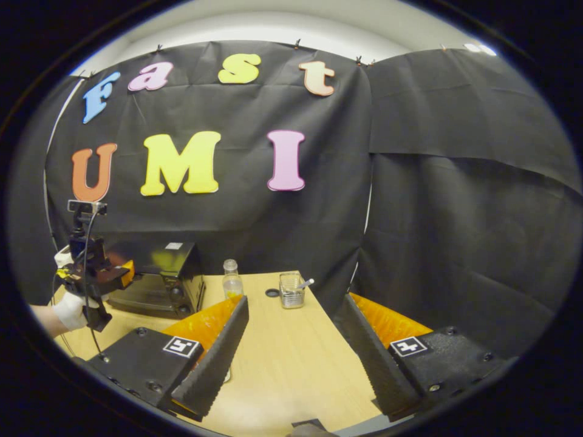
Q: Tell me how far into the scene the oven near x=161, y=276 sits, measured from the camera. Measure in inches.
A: 15.4
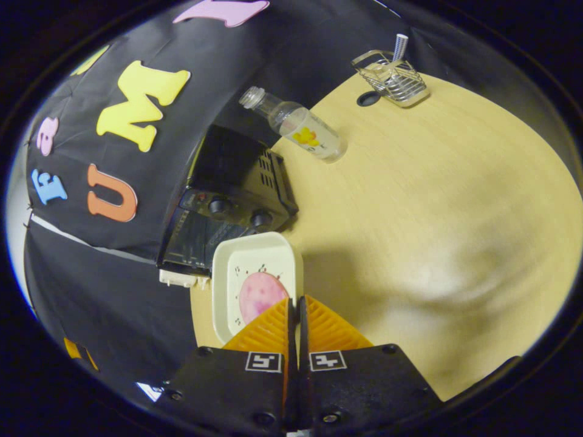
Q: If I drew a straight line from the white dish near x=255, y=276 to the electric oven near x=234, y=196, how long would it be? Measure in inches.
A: 5.5
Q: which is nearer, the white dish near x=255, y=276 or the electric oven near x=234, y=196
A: white dish
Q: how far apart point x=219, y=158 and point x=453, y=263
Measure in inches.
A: 14.1
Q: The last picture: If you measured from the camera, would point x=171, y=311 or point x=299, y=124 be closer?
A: point x=299, y=124
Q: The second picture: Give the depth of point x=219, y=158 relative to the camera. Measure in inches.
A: 11.5
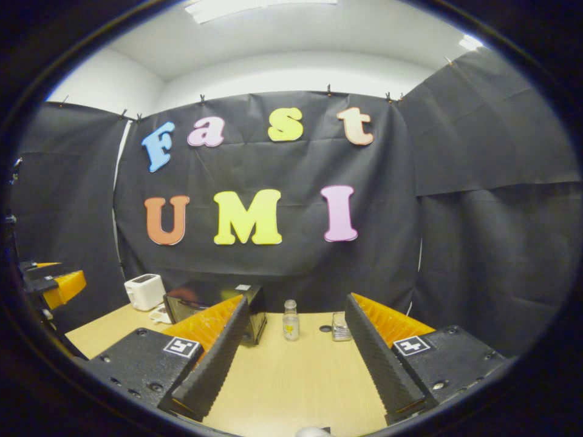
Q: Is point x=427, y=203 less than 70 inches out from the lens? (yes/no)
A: yes
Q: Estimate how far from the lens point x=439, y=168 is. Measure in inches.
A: 26.2
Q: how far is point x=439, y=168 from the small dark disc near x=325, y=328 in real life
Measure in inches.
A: 36.5
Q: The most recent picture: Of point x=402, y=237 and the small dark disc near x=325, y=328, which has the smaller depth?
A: small dark disc near x=325, y=328
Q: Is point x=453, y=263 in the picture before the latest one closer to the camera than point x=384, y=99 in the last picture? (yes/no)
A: yes
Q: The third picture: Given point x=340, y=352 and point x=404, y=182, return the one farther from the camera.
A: point x=404, y=182
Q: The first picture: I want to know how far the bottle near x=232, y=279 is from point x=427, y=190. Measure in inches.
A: 29.8
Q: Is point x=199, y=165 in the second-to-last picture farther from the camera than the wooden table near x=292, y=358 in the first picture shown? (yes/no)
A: no
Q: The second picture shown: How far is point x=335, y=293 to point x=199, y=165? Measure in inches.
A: 10.9
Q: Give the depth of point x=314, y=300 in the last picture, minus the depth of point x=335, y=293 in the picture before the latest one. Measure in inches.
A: 26.4
